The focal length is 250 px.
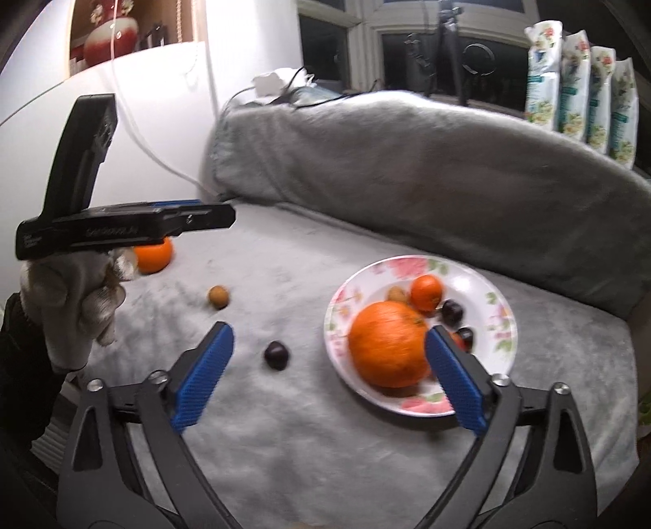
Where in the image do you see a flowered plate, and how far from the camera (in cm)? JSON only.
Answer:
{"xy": [488, 285], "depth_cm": 22.1}

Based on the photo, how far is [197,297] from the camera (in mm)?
290

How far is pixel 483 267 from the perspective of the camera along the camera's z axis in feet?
0.953

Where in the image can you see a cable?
(155, 154)

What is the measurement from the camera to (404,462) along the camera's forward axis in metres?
0.129

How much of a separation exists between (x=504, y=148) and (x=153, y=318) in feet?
1.525

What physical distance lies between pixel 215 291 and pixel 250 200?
0.278m

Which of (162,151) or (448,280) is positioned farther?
(162,151)

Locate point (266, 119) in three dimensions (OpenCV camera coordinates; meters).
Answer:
(-0.105, -0.239, 0.380)

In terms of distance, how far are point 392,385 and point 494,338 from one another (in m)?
0.114

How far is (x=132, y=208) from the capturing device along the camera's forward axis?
4.49 inches

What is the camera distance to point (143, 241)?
0.110 m

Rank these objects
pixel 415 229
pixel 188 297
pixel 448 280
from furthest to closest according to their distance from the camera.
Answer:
pixel 415 229 > pixel 188 297 > pixel 448 280

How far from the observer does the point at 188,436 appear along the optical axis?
148 millimetres

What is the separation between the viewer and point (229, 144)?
17.75 inches

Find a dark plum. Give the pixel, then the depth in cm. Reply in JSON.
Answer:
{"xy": [277, 354], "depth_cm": 20.6}

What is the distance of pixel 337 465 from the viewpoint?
0.133m

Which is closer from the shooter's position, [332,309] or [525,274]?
[332,309]

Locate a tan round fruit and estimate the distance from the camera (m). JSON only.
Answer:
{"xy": [219, 296], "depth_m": 0.270}

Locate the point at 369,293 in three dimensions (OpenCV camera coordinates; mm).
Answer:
(44, 37, 254)

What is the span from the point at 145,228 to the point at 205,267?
0.247 metres
